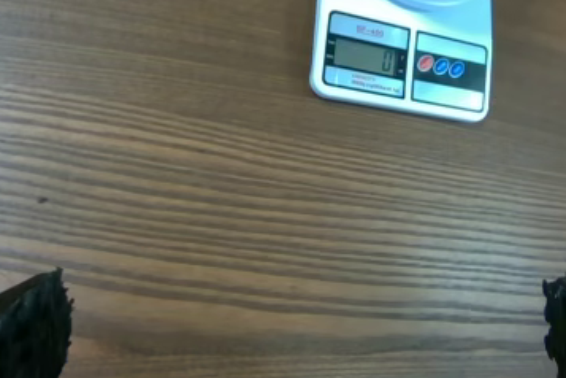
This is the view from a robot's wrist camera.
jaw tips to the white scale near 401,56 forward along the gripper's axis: 0.30 metres
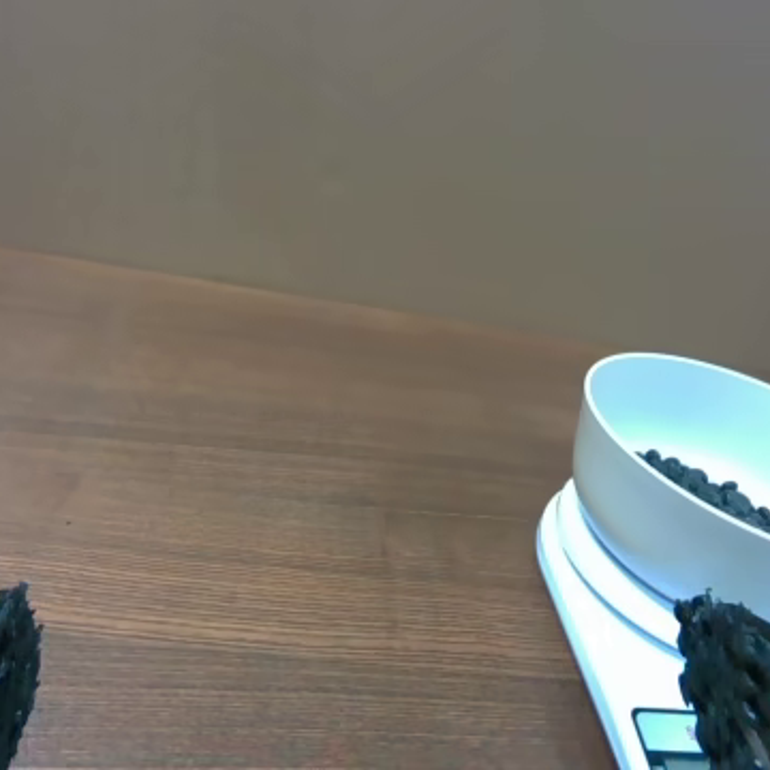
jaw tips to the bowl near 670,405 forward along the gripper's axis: 0.28 metres
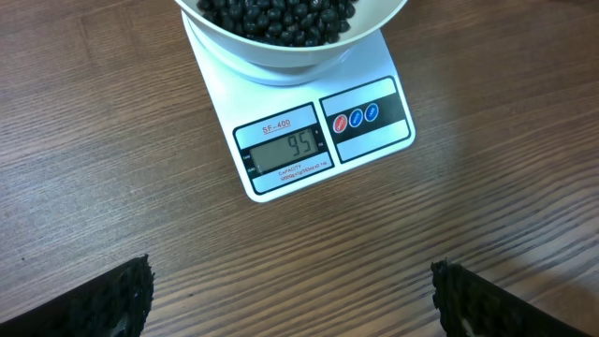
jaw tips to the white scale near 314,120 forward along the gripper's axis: 0.16 metres
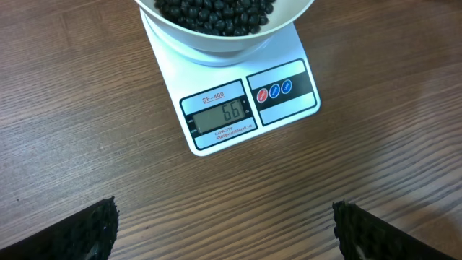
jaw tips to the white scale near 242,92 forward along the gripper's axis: 0.16 metres
